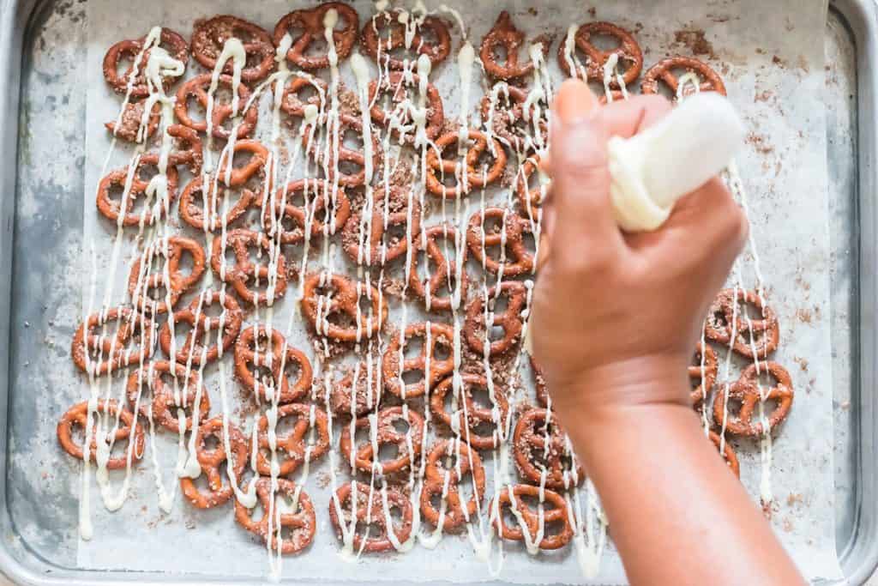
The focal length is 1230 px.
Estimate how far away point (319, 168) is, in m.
0.622
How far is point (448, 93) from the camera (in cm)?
62.5
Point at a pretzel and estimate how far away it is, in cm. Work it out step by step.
Pixel: (405, 39)
Edge pixels: (360, 38), (450, 41)
Apparent size = √((450 − 360)² + (41 − 38)²) = 90 px
True size ≈ 4.6 cm
Distance = focal length × true size ÷ apparent size = 1230 × 4.6 ÷ 90 = 62.9 cm
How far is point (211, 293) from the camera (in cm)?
61.6
